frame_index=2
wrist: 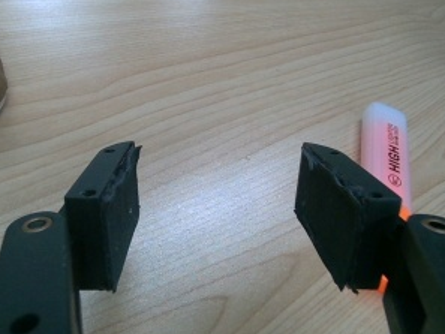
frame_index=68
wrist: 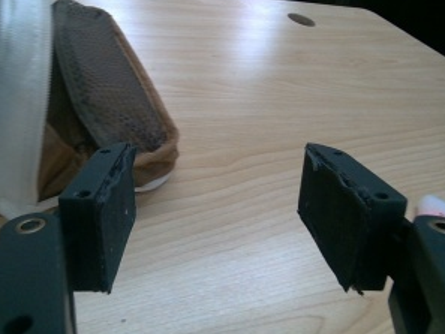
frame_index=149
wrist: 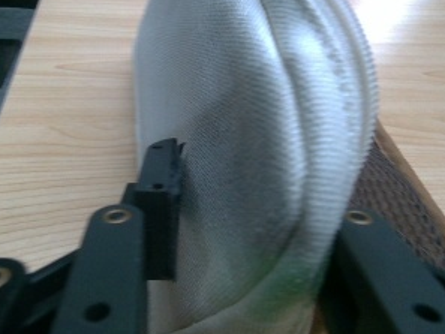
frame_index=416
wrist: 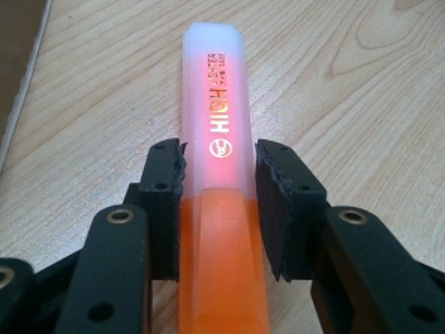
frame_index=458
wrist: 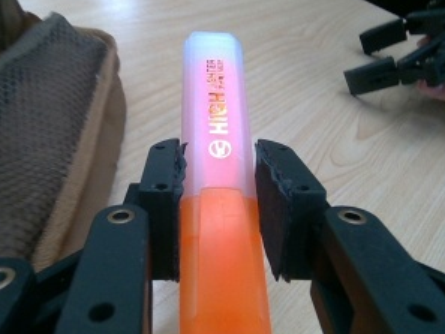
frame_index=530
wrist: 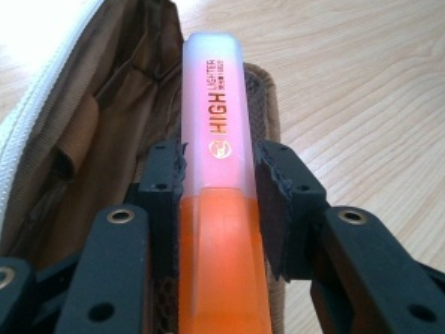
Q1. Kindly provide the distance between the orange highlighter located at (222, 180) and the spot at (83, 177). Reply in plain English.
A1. About 12.0cm, straight-line.

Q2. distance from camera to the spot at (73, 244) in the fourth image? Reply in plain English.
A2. Depth: 9.8cm.

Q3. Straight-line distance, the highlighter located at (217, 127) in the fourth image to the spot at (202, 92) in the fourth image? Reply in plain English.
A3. Roughly 1.4cm.

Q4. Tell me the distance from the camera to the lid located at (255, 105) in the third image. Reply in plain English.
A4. It's roughly 7.8cm from the lens.

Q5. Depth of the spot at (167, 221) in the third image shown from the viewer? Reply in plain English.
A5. That's 8.2cm.

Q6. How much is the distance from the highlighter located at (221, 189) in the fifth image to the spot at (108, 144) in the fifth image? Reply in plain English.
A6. Around 10.8cm.

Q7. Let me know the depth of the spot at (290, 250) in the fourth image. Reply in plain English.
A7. That's 8.2cm.

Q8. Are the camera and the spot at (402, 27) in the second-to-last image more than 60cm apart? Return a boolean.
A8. false

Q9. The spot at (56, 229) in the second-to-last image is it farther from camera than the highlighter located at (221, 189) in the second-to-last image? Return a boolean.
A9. true

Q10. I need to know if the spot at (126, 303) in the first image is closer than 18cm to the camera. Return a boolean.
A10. true

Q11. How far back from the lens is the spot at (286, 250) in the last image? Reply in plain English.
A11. 8.4cm, roughly.

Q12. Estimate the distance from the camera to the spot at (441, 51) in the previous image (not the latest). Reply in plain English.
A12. Somewhere near 24.8cm.

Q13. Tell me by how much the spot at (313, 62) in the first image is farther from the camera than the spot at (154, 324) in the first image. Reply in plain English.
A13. Close to 13.1cm.

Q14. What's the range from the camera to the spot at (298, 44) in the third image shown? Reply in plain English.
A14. Around 7.5cm.

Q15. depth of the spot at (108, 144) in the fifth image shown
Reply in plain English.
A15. 17.8cm, roughly.

